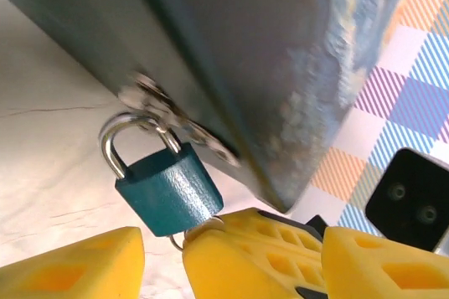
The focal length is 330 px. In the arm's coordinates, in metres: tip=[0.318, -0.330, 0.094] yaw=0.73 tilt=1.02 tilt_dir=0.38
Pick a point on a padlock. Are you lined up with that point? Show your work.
Padlock: pixel (169, 188)
Spot straight below the gripper: (65, 142)
Gap right in the picture ≈ 0.000 m
Gap up in the picture ≈ 0.012 m (as if seen from straight overhead; perspective puts the point's pixel below the landing spot)
Picture right, in the arm's axes = (cos(yaw), sin(yaw)) = (cos(0.73), sin(0.73)) = (0.745, 0.667)
Picture up, in the arm's axes = (-sin(yaw), cos(yaw)) = (-0.667, 0.745)
Move = gap right · picture right + gap up · picture up = 0.000 · (0.745, 0.667) + 0.012 · (-0.667, 0.745) = (-0.008, 0.009) m
Goal = tip + move = (0.318, -0.330) + (-0.008, 0.009) = (0.310, -0.321) m
Distance to move = √((-0.008)² + 0.009²) = 0.012 m
Lined up (within 0.02 m)? 0.012 < 0.02, so yes
